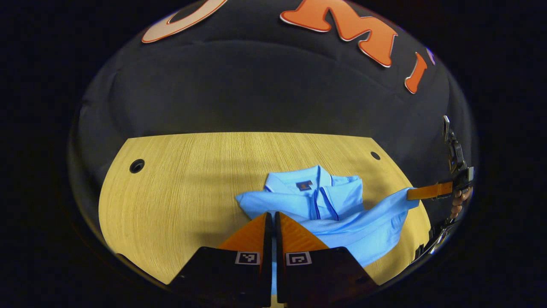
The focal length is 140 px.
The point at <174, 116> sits 309 mm from the camera.
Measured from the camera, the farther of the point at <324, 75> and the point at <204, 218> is the point at <324, 75>.
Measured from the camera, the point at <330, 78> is 285 mm away.
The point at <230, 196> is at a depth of 253 mm.
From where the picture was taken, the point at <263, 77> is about 275 mm away.
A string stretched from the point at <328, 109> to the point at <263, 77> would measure 229 mm.
